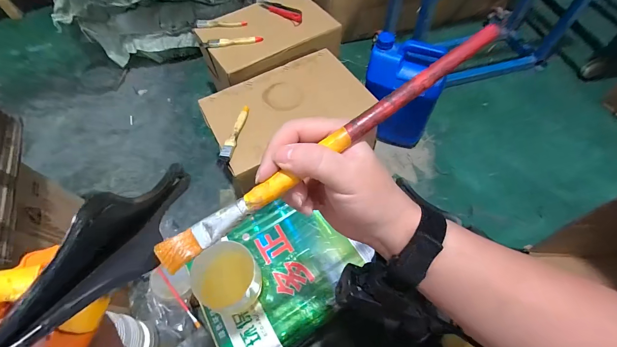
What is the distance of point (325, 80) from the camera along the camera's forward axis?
0.67 metres

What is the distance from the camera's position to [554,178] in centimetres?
75.2

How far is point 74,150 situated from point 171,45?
0.48m

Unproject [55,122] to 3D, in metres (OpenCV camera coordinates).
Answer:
(-0.854, -0.172, 0.975)

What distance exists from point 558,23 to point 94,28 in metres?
1.56

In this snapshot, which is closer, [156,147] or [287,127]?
[287,127]

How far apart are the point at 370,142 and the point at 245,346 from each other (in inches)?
20.29

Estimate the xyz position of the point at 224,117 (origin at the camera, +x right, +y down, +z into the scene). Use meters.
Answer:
(-0.186, -0.123, 0.640)

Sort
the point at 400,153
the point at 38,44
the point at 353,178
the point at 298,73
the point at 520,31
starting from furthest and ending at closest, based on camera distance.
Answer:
1. the point at 38,44
2. the point at 520,31
3. the point at 400,153
4. the point at 298,73
5. the point at 353,178

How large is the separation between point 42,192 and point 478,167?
1.04 metres

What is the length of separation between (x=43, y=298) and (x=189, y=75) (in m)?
1.06

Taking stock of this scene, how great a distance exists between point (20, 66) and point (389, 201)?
1.56 meters

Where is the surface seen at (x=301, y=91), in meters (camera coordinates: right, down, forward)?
(-0.017, -0.188, 0.666)

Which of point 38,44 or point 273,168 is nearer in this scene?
point 273,168

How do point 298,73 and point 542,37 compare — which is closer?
point 298,73

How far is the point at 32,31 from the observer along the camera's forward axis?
1.24 meters

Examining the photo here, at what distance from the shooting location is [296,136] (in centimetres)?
20.3

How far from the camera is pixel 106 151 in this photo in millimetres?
913

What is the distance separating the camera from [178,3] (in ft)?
3.22

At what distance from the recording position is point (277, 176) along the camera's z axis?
198mm

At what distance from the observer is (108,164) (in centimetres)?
90.5

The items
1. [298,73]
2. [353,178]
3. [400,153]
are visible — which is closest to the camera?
[353,178]

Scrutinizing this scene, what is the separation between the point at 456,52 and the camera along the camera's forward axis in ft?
0.69
